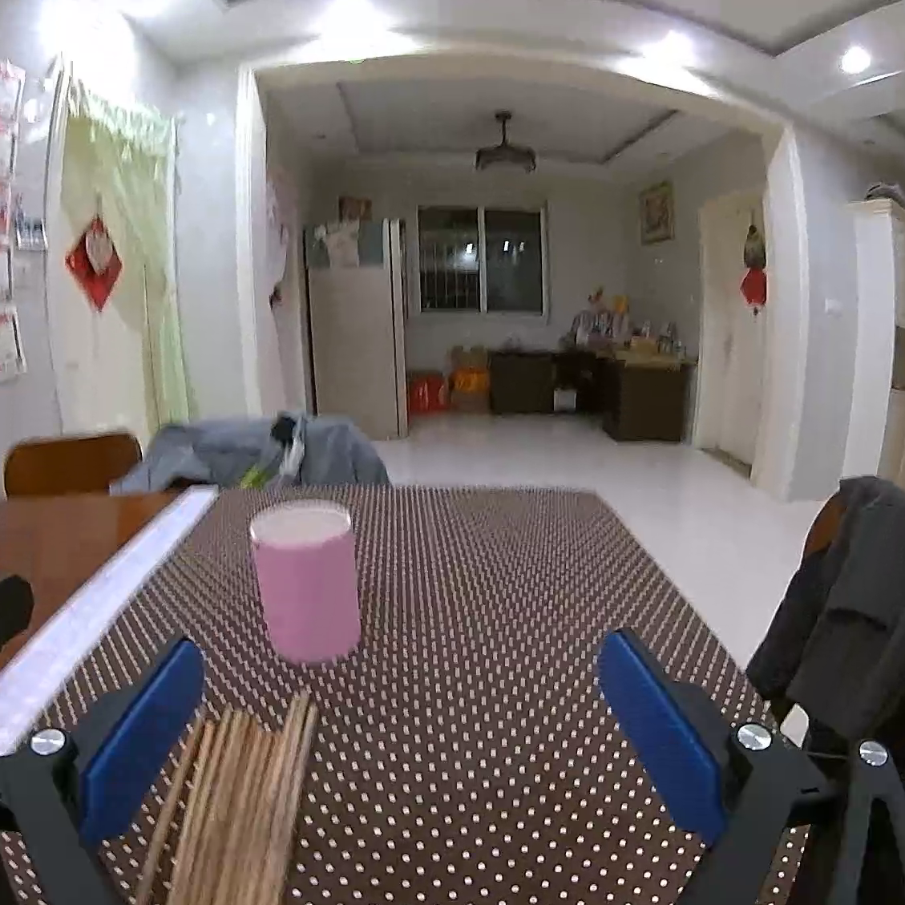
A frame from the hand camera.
Pretend the robot grabs the dotted brown cloth at pixel x=480, y=682 and brings it to the pink cup. Does the gripper carry it left or right in the frame? -> Left.
In this gripper camera view, is the pink cup too wide to fit between fingers that open to 7 inches? -> No.
